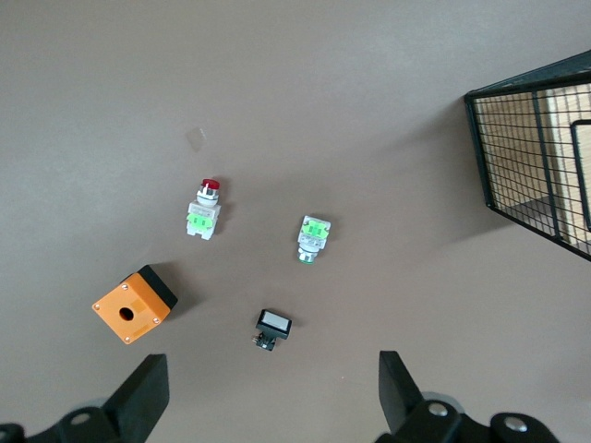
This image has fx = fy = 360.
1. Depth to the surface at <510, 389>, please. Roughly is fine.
57 centimeters
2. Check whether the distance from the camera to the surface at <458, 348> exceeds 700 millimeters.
no
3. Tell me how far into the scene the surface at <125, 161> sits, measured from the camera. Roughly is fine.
50 centimeters
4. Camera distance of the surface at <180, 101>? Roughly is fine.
47 centimeters
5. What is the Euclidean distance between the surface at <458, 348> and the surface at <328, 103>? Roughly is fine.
42 centimeters
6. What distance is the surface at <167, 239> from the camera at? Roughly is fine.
53 centimeters
